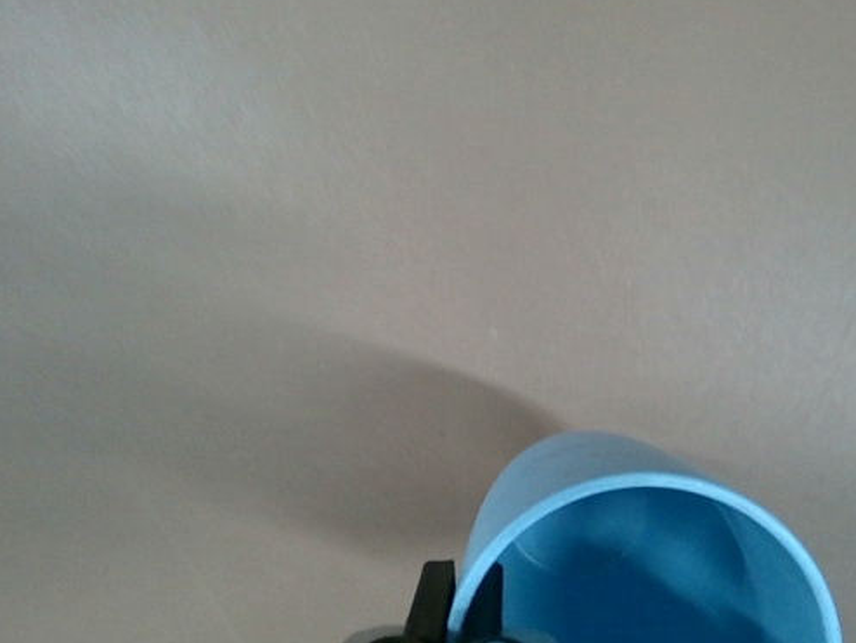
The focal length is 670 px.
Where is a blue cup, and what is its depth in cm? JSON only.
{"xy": [629, 553], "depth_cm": 22.6}
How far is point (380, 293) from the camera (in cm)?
24.4
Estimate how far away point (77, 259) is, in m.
0.24
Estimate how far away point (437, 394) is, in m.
0.25
